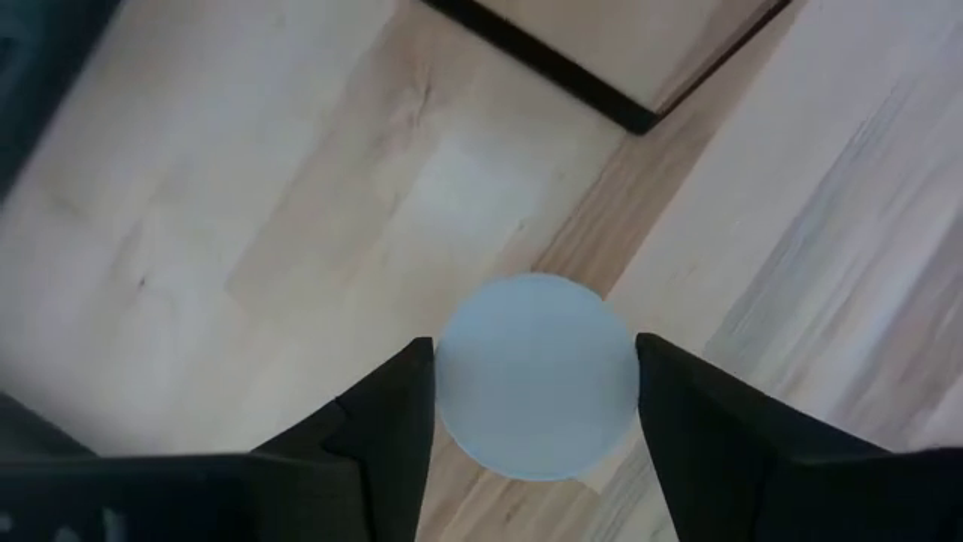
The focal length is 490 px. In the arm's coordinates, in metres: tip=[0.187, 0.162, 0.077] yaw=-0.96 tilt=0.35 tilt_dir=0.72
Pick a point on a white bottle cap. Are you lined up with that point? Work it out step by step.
White bottle cap: at (536, 395)
Spot straight below the gripper: (531, 360)
Offset right in the image ≈ 0.001 m
Offset up in the image ≈ -0.006 m
Image right, in the arm's axes = (cos(yaw), sin(yaw)) = (cos(-0.96), sin(-0.96)) = (0.574, -0.819)
Image up, in the arm's axes = (-sin(yaw), cos(yaw)) = (0.819, 0.574)
Move = offset right × image right + offset up × image up = 0.001 × (0.574, -0.819) + (-0.006) × (0.819, 0.574) = (-0.004, -0.004) m
Goal = tip + move = (0.187, 0.162) + (-0.004, -0.004) = (0.183, 0.158) m
Distance to move = √((-0.004)² + (-0.004)²) = 0.006 m
Lined up (within 0.02 m)? 0.006 < 0.02, so yes
